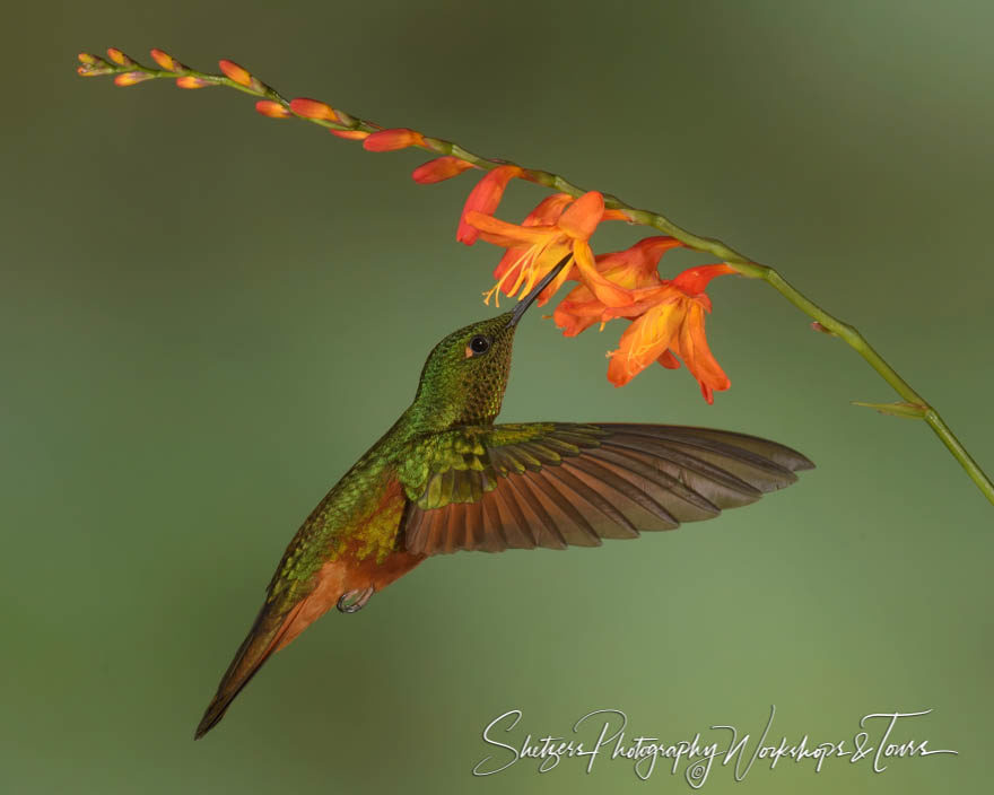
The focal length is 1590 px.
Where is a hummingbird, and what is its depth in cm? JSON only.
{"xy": [493, 491], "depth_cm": 29.6}
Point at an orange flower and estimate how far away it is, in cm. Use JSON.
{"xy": [551, 249], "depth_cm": 29.4}
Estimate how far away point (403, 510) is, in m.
0.313
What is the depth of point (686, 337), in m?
0.307
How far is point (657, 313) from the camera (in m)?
0.305
